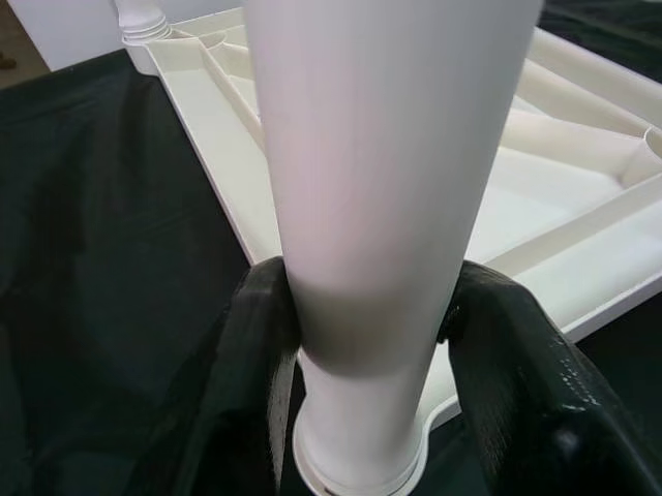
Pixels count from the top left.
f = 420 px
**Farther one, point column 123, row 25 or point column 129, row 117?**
Point column 123, row 25

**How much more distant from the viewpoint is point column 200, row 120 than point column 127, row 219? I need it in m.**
About 0.070 m

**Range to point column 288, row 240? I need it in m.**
About 0.071 m

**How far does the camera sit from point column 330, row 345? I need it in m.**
About 0.081 m

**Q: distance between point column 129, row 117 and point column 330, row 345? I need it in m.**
About 0.357 m

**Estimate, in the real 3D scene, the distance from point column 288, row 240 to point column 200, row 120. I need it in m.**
About 0.315 m

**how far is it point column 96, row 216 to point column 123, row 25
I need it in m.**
About 0.248 m

